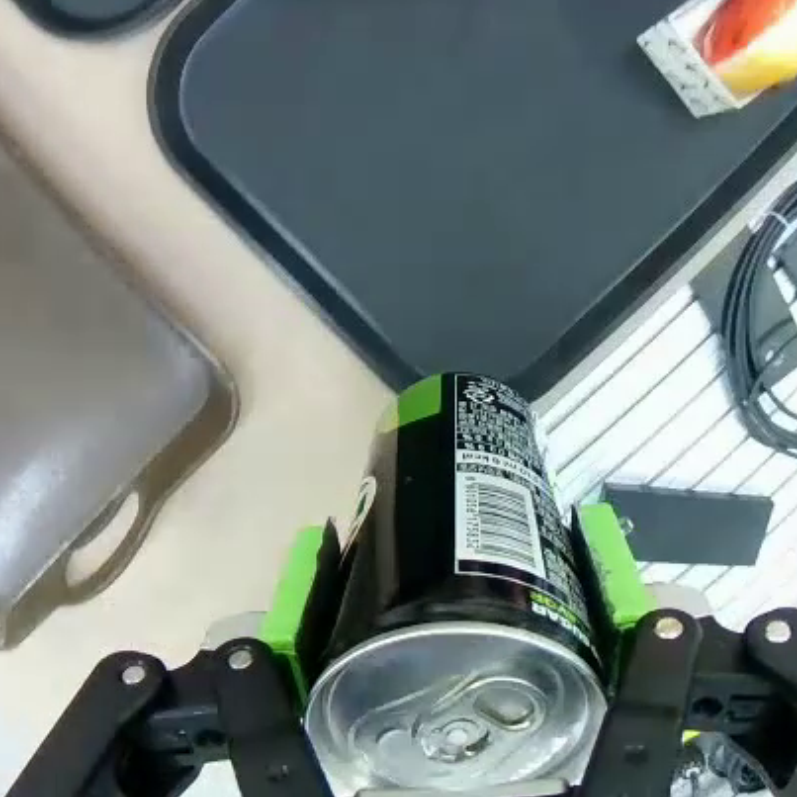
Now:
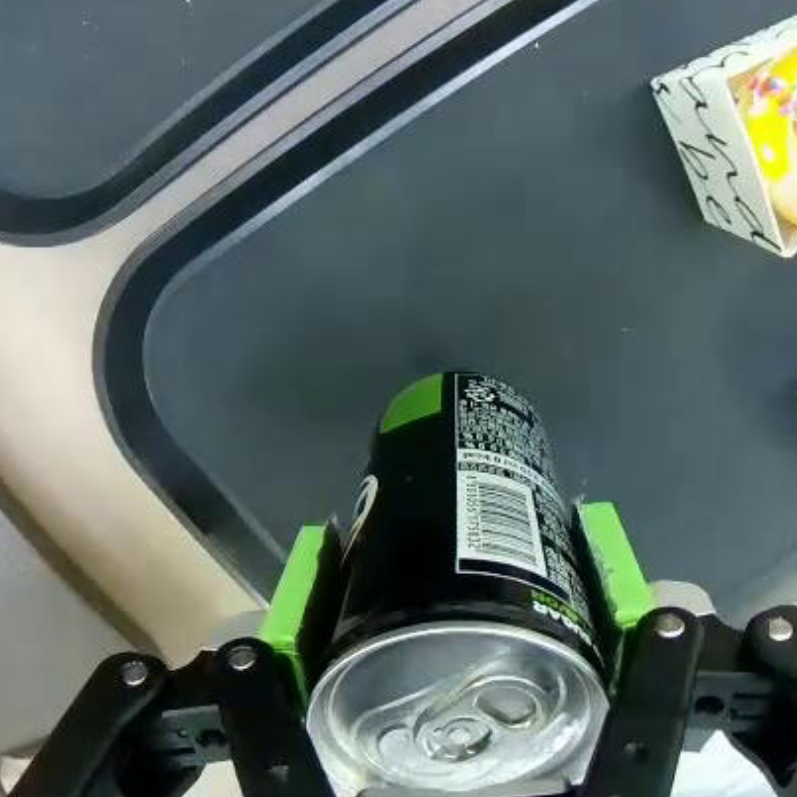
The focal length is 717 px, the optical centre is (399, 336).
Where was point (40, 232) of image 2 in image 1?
[111, 33]
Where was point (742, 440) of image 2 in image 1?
[612, 93]
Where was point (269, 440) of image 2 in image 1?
[269, 139]
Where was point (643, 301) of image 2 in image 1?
[500, 2]
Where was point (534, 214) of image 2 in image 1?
out of view
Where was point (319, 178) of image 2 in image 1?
out of view
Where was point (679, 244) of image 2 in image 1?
out of view
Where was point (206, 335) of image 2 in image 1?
[221, 74]
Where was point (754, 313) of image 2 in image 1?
[585, 0]
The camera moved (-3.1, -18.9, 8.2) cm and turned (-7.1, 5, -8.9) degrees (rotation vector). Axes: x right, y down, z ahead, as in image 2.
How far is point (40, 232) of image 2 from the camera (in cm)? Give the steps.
In image 1: (111, 33)
Lens distortion: too large to triangulate
Depth ≈ 21.7 cm
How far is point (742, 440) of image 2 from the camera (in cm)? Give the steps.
In image 1: (612, 93)
Lens distortion: too large to triangulate
Depth ≈ 25.1 cm
